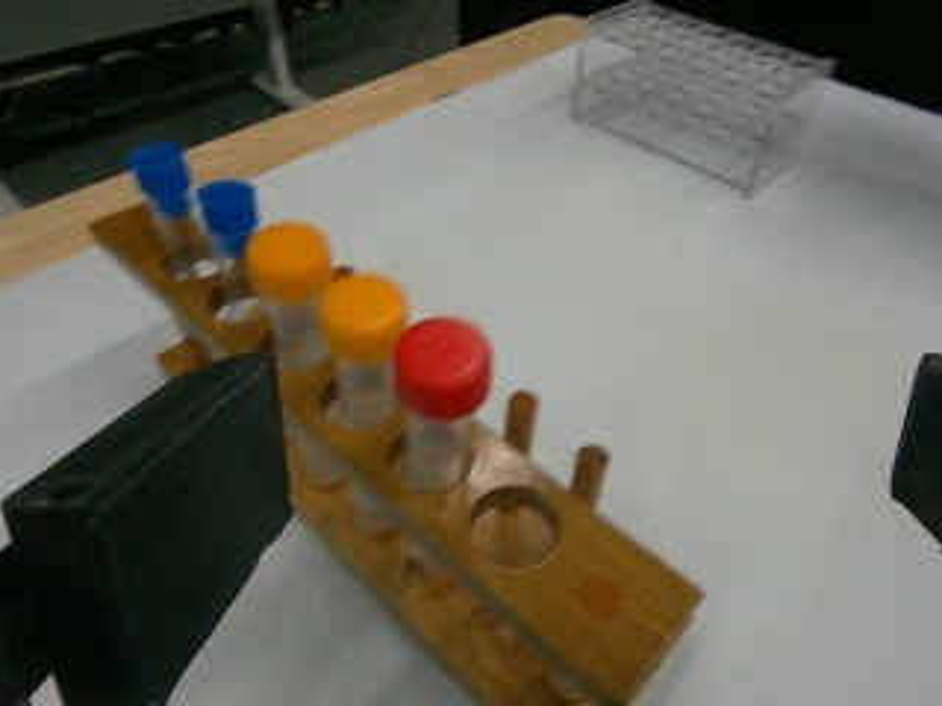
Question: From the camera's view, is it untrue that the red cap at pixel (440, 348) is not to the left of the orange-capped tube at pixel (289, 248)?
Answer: no

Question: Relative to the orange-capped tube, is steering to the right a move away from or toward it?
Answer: away from

